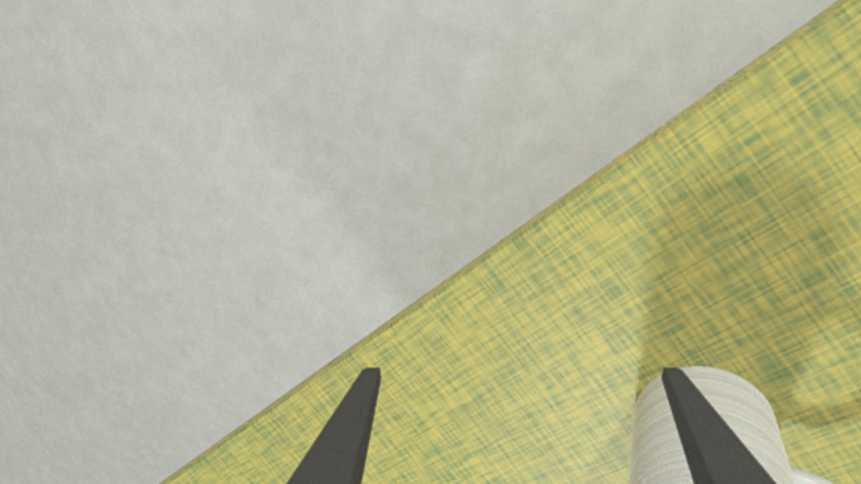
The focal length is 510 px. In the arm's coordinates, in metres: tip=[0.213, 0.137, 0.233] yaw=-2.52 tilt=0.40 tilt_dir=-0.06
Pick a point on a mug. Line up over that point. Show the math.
Mug: at (668, 473)
Going straight down, the gripper lands at: (592, 211)
Offset right in the image: about 0.048 m
Offset up in the image: about -0.087 m
Image right, in the arm's axes = (cos(yaw), sin(yaw)) = (cos(-2.52), sin(-2.52)) = (-0.813, -0.582)
Image up, in the arm's axes = (-sin(yaw), cos(yaw)) = (0.582, -0.813)
Move = offset right * image right + offset up * image up = 0.048 * (-0.813, -0.582) + (-0.087) * (0.582, -0.813) = (-0.090, 0.043) m
Goal = tip + move = (0.213, 0.137) + (-0.090, 0.043) = (0.123, 0.180) m
Distance to move = sqrt((-0.090)^2 + 0.043^2) = 0.100 m
Lined up before the move (within 0.02 m)? 0.100 >= 0.02, so no
